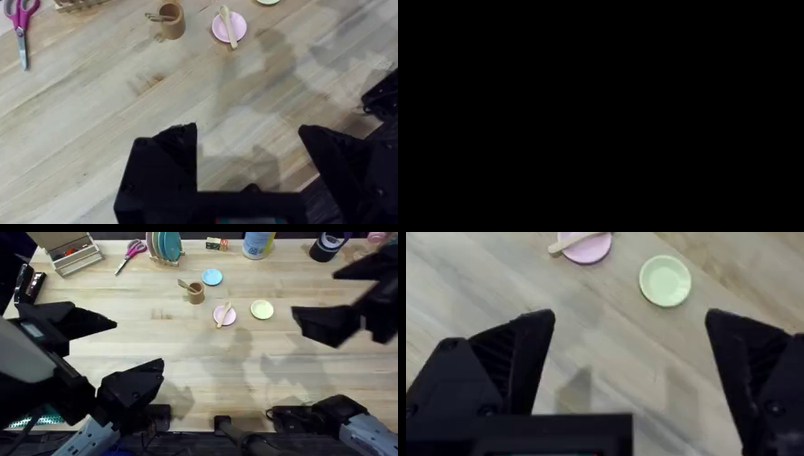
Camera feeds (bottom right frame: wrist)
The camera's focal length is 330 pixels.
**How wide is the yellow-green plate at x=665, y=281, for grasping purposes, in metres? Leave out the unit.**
0.081

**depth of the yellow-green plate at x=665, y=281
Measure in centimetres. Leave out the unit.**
50.1

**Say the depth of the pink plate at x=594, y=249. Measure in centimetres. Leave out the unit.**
49.4

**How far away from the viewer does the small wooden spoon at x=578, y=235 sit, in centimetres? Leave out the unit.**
48.6

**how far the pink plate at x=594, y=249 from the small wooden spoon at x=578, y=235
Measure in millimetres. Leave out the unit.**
29

